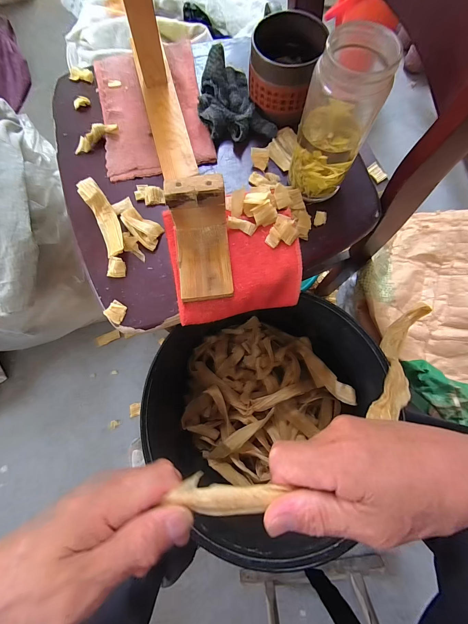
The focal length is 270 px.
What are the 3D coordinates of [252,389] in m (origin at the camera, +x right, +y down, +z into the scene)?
(0.032, 0.137, 0.480)

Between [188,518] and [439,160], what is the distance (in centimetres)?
38.7

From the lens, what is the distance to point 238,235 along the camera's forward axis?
341 millimetres

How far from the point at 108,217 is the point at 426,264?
23.21 inches

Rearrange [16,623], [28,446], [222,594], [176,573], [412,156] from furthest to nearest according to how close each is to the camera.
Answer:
[28,446], [222,594], [176,573], [412,156], [16,623]

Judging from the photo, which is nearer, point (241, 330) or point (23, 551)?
point (23, 551)

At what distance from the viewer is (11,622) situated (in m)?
0.132

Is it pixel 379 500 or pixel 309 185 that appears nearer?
pixel 379 500

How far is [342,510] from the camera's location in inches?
6.28

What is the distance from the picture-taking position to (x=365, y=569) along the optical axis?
23.40 inches

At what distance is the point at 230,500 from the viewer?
0.174m

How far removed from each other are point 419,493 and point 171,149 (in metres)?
0.416

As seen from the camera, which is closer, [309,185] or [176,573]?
[309,185]

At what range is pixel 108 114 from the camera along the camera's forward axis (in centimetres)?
39.4

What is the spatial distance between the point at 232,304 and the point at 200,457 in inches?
12.88

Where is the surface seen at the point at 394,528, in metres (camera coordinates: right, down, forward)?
(0.087, 0.118, 0.149)

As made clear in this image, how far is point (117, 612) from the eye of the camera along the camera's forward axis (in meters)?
0.286

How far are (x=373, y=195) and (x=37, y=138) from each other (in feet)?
2.298

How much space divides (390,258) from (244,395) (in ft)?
1.333

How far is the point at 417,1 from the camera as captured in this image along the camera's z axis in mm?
265

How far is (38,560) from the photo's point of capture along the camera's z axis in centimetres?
14.3

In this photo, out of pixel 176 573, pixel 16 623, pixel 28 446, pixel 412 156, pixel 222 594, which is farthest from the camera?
pixel 28 446

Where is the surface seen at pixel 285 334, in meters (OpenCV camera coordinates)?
(0.101, 0.043, 0.534)
